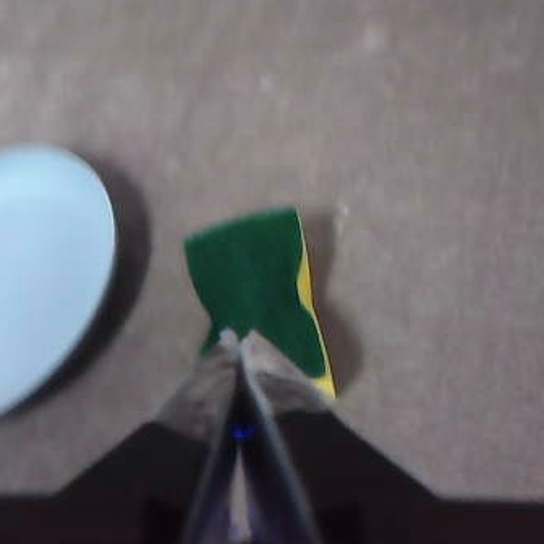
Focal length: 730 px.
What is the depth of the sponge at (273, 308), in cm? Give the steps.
True span: about 5.3 cm
Endpoints: (212, 321), (312, 301)
Apparent span = sqrt((312 - 212)^2 + (321 - 301)^2) = 102 px
Distance = focal length * true span / apparent span = 730 * 5.3 / 102 = 37.9 cm
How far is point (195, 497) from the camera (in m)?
0.083
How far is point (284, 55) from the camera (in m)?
0.497
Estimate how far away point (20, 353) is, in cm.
44.3
